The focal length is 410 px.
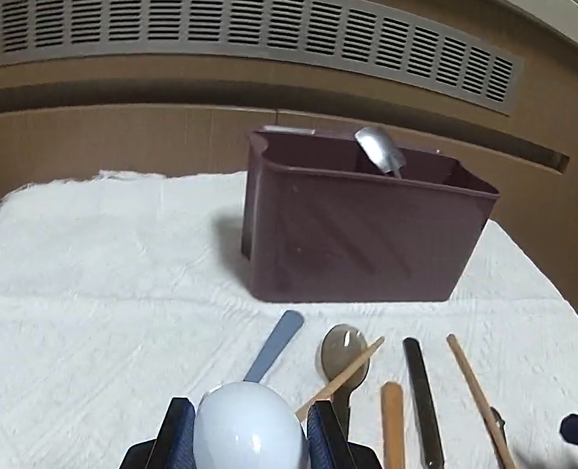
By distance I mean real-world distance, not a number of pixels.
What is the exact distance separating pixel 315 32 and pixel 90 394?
36.6cm

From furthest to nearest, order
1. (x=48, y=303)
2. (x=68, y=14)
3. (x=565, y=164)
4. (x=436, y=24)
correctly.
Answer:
(x=565, y=164), (x=436, y=24), (x=68, y=14), (x=48, y=303)

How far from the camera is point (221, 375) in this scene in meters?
0.227

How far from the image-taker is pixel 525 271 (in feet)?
1.353

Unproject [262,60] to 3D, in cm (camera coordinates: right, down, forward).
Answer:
(-2.3, -17.3, 37.5)

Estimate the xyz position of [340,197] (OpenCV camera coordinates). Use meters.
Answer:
(0.032, -0.023, 0.254)

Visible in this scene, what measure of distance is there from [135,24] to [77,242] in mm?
212

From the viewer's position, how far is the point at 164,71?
0.361 metres

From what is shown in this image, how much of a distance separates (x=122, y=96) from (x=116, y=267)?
0.618 ft

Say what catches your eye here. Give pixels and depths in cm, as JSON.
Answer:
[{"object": "maroon utensil holder", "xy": [360, 232], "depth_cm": 27.2}, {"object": "white spoon", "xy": [248, 450], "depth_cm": 9.4}, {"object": "white cloth", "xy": [89, 345], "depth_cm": 22.5}, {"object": "metal spoon", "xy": [377, 150], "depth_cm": 31.7}]

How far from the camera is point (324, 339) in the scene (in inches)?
10.12

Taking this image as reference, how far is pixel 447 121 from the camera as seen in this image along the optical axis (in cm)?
45.2

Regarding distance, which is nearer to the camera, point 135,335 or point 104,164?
point 135,335

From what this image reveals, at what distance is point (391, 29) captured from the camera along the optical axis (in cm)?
37.8

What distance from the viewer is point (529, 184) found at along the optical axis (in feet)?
1.681

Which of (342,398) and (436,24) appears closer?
(342,398)

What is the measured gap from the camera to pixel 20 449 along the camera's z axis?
0.154 metres

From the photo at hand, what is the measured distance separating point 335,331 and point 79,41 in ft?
1.138
